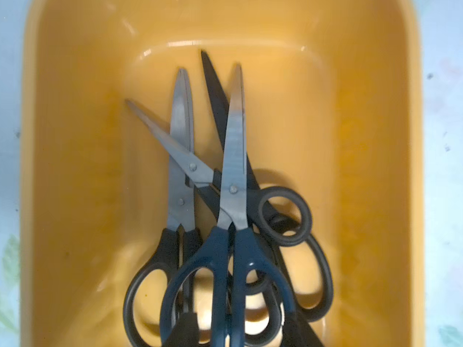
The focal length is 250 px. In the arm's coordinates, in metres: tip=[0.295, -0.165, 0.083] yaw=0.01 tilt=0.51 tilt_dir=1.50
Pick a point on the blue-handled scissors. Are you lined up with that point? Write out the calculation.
Blue-handled scissors: pixel (210, 258)
Where the gripper would land: (239, 293)
Offset right in the picture ≈ -0.014 m
Offset up in the picture ≈ 0.013 m
Picture right, in the arm's axes = (cos(yaw), sin(yaw)) = (cos(0.01), sin(0.01)) = (1.000, 0.010)
Picture up, in the arm's axes = (-sin(yaw), cos(yaw)) = (-0.010, 1.000)
Move = offset right · picture right + offset up · picture up = -0.014 · (1.000, 0.010) + 0.013 · (-0.010, 1.000) = (-0.014, 0.013) m
Target = tip + move = (0.295, -0.165) + (-0.014, 0.013) = (0.281, -0.152) m
Distance to move = √((-0.014)² + 0.013²) = 0.019 m
Lined up (within 0.02 m)? 0.019 < 0.02, so yes
